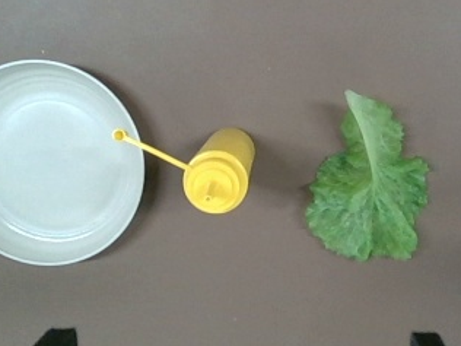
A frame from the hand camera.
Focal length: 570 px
> If this photo were cropped to just its right half, would most of the green lettuce leaf survive the crop?
yes
> From the camera's view, the space between the yellow squeeze bottle near (218, 170) and the green lettuce leaf lies on which side of the green lettuce leaf, right or left?
left
